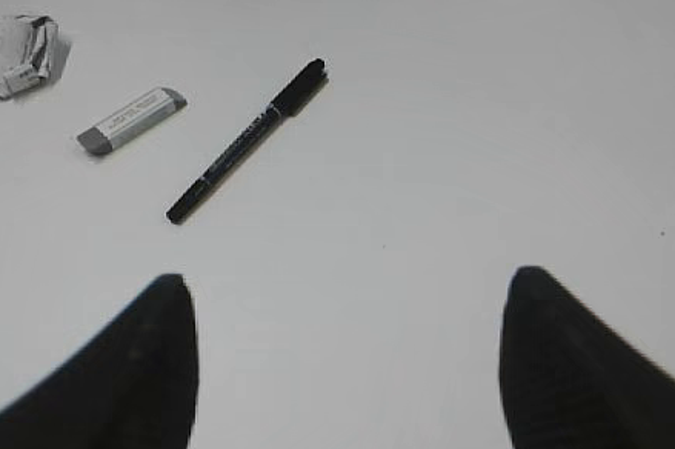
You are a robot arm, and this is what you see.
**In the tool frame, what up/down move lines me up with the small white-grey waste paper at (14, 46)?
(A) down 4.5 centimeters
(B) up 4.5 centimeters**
(A)

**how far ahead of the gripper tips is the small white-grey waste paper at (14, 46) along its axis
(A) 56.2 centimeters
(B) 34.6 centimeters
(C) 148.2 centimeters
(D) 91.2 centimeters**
(B)

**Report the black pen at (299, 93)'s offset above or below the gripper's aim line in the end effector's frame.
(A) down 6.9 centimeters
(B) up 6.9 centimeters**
(A)

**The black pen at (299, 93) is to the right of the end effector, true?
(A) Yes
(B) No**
(B)

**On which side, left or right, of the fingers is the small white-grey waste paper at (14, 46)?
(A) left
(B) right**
(A)

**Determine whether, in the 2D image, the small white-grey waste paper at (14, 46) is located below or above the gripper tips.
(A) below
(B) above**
(B)

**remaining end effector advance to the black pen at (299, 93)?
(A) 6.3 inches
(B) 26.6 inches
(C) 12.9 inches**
(C)

